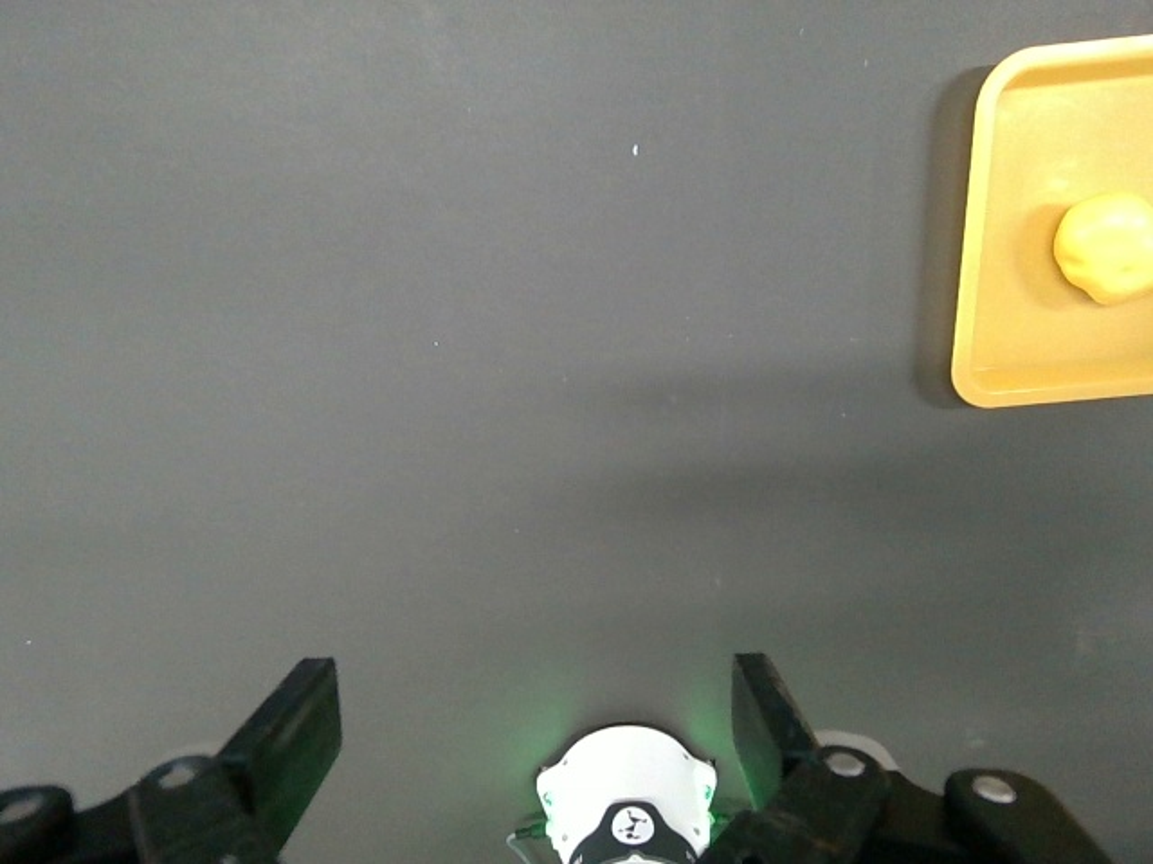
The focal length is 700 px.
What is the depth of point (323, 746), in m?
0.143
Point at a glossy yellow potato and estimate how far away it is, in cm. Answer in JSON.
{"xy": [1103, 243], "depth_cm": 50.2}
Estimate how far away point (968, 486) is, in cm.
61.7
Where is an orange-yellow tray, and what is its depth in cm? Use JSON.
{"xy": [1063, 130], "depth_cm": 51.6}
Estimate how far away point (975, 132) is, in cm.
49.4
